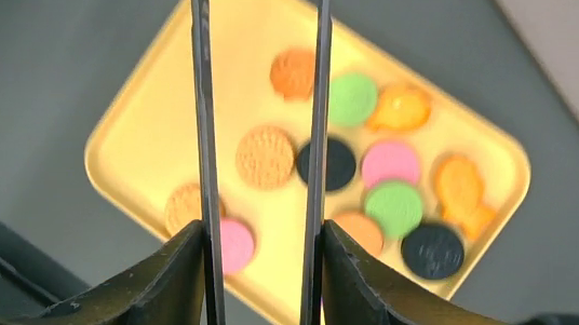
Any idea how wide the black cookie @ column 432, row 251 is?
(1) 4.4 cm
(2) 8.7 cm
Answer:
1
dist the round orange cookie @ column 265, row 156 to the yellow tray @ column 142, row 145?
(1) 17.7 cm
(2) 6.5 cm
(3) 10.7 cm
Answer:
3
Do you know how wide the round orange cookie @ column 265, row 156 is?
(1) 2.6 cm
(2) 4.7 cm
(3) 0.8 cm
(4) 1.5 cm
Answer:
2
